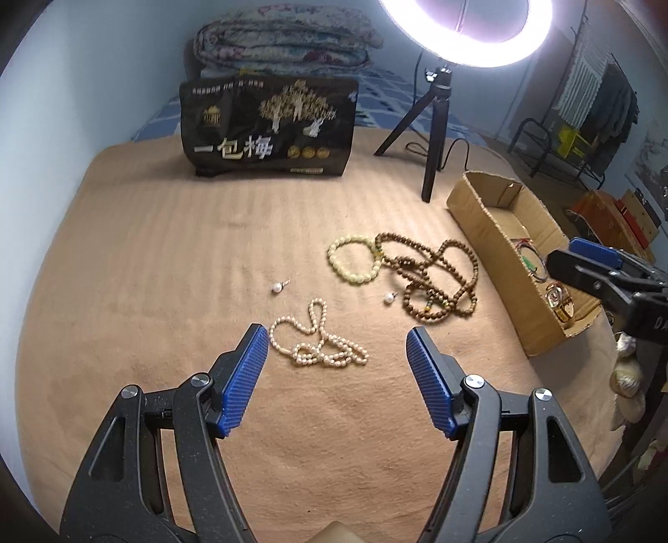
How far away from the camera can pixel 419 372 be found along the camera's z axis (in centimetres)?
9.5

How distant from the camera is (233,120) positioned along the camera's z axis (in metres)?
0.28

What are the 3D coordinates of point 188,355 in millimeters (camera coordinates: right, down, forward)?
(-125, 78, 185)

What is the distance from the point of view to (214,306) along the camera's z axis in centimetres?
21.7

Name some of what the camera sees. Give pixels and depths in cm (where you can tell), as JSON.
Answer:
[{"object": "cream pearl necklace", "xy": [317, 341]}, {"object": "tan blanket", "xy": [167, 272], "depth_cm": 22.8}, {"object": "cardboard box", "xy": [489, 217], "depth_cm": 26.1}]

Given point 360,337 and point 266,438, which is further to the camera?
point 360,337

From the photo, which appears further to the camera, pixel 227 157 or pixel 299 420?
pixel 227 157

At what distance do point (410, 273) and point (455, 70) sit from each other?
1.83 m

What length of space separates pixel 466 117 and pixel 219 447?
2226 millimetres

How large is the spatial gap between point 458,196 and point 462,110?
1806 millimetres

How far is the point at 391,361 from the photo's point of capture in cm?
21.1

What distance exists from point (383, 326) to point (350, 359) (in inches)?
1.81

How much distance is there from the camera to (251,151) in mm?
309

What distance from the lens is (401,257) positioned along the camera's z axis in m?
0.27

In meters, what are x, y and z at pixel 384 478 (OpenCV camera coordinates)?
(0.039, 0.169, 0.148)

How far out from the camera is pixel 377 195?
1.146 feet

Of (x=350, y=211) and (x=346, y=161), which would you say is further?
(x=346, y=161)

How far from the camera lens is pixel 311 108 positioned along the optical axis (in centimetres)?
28.4
